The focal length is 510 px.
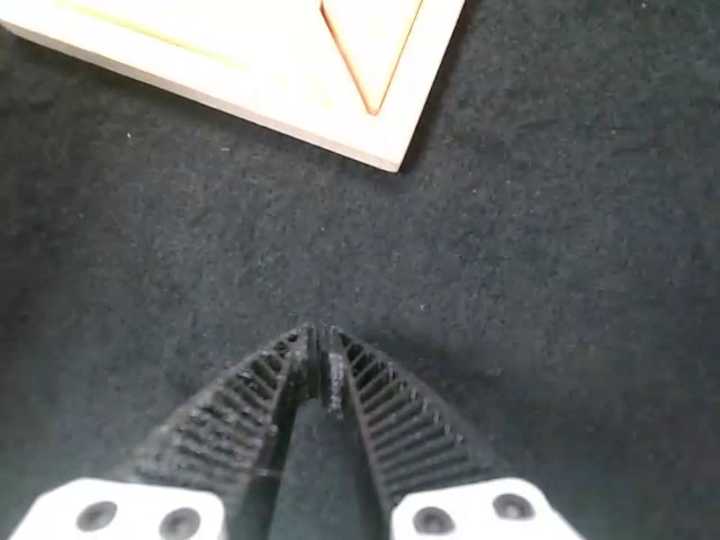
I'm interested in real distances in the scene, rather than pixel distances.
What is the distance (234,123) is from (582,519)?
13.7 cm

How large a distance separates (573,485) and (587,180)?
0.259 ft

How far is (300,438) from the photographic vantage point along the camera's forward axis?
13.2cm

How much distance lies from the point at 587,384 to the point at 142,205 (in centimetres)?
12.7

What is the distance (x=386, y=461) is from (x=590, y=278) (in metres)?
0.080

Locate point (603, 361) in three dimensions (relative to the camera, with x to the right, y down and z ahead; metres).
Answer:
(0.064, 0.025, 0.132)

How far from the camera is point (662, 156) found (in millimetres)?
137

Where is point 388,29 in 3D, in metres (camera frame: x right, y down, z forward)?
(0.009, -0.064, 0.140)

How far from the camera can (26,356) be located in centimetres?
13.6

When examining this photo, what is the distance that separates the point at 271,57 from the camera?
0.456 feet

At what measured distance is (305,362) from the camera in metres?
0.116

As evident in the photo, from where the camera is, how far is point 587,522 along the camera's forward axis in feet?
0.421

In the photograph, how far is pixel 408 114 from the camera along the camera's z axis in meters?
0.138

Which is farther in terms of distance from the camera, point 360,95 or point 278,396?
point 360,95

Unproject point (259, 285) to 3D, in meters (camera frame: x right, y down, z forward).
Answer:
(-0.025, 0.006, 0.136)

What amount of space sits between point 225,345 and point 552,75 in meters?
0.114

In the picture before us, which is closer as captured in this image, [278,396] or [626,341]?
[278,396]

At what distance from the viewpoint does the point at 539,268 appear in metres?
0.135

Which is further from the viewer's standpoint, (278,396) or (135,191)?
(135,191)

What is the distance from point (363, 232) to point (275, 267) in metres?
0.026

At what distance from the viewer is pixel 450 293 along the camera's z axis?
135mm
